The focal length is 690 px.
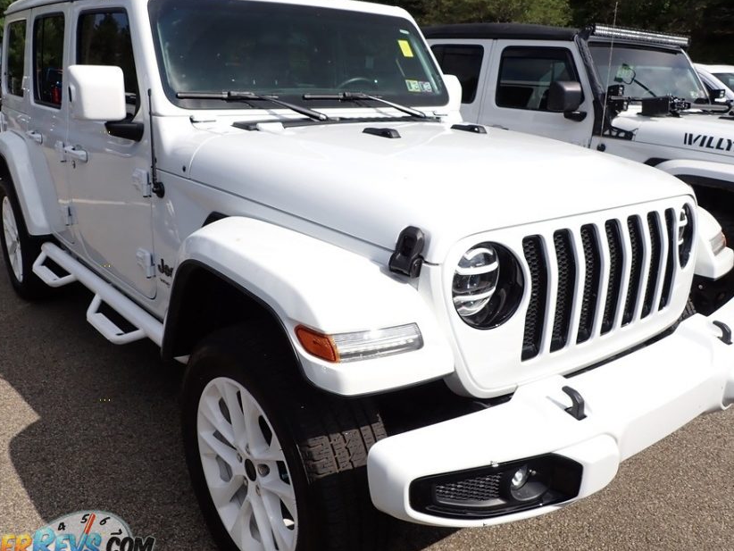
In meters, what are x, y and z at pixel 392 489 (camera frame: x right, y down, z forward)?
(0.06, 0.52, 1.67)

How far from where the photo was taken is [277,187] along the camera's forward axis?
7.65 ft

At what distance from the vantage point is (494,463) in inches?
67.8

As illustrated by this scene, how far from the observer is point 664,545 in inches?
102

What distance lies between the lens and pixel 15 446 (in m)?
3.04

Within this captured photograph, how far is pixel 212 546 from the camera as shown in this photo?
250cm

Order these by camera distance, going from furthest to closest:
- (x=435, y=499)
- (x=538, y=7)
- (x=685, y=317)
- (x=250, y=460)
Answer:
(x=538, y=7), (x=685, y=317), (x=250, y=460), (x=435, y=499)

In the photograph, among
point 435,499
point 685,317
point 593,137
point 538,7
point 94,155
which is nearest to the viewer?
point 435,499

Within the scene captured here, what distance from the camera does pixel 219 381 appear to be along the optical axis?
2.18 metres

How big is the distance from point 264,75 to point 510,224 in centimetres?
163

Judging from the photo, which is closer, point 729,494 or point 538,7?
point 729,494

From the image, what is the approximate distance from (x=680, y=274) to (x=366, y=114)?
5.16 ft

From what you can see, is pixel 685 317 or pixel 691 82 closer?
pixel 685 317

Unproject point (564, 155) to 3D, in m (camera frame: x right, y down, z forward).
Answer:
(0.75, -0.45, 2.61)

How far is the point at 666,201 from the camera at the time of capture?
2.46 meters

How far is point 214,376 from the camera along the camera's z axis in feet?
7.21

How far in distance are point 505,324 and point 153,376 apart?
2.41 meters

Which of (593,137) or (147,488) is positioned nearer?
(147,488)

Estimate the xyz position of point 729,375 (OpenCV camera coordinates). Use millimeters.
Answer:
(1155, 318, 2214)

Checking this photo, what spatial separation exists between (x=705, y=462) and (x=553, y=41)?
3.52m

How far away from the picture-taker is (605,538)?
260 cm

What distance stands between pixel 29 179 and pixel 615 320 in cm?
355

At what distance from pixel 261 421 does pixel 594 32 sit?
14.1 feet
